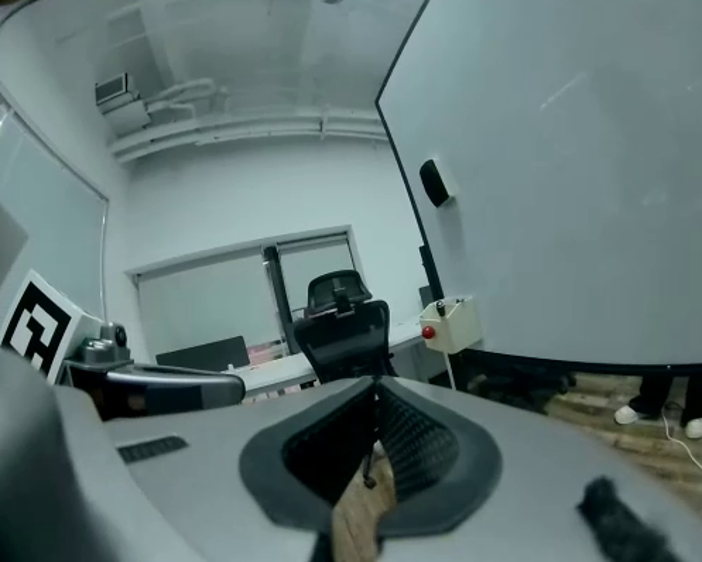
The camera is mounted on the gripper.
Input: Please tell me the depth of the point at [449, 127] as seen from the camera. (Unit: centimetres)
Output: 37.4
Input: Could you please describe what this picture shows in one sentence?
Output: A wide-angle view of an office-like room with a black swivel chair by a white desk, a large whiteboard on the right, and a grey surface with a dark-rimmed opening in the foreground.
Input: What's the range from the camera to the box near [454, 324], in centimetres?
Output: 42.1
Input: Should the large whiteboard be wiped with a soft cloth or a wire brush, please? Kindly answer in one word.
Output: Cloth
Input: What is the distance between the camera and the point at [537, 167], in centimetres?
Output: 23.3
Input: What's the range from the camera to the point at [363, 136], in centimetres?
Output: 210.7
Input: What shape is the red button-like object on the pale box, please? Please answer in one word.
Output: Round
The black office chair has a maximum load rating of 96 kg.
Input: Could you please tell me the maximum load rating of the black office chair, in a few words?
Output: 96 kg
